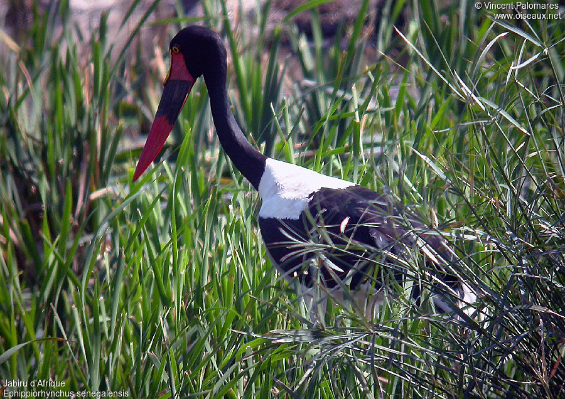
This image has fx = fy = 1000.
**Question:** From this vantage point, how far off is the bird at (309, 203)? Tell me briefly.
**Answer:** The bird at (309, 203) appears at a camera distance of 2379 millimeters.

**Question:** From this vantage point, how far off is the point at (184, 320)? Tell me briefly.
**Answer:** The point at (184, 320) appears at a camera distance of 2356 millimeters.

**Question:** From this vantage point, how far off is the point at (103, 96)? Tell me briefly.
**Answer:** The point at (103, 96) appears at a camera distance of 2935 millimeters.

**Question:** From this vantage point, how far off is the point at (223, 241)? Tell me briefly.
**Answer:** The point at (223, 241) appears at a camera distance of 2532 millimeters.

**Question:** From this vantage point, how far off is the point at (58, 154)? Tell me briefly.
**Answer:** The point at (58, 154) appears at a camera distance of 2877 millimeters.

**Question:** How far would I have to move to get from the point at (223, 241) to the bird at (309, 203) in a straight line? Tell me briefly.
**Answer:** Measured in 3D, the distance from the point at (223, 241) to the bird at (309, 203) is 280 millimeters.

